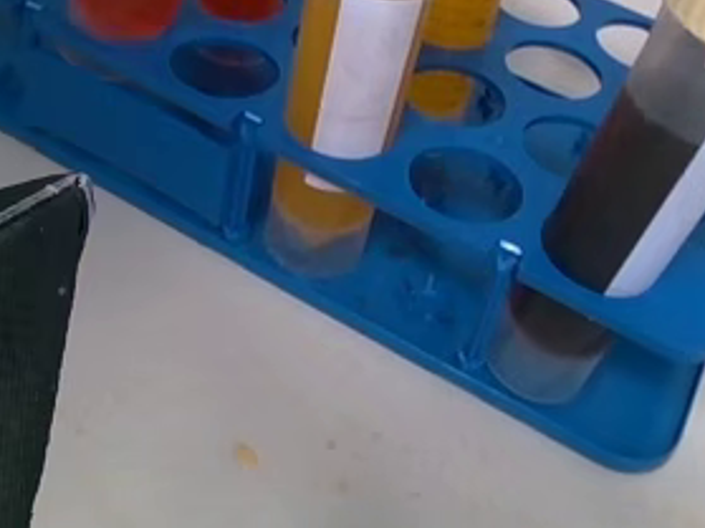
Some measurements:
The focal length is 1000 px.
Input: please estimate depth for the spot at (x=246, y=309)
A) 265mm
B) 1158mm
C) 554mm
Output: A)
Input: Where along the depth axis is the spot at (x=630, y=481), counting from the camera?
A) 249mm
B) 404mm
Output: A)
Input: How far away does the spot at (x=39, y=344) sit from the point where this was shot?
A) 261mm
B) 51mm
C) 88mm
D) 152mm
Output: C)
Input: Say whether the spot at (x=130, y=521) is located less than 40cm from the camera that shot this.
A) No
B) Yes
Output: B)
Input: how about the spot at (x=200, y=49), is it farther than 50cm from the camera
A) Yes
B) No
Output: B)
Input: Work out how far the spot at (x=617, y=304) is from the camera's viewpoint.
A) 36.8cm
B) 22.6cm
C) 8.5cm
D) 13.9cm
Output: B)
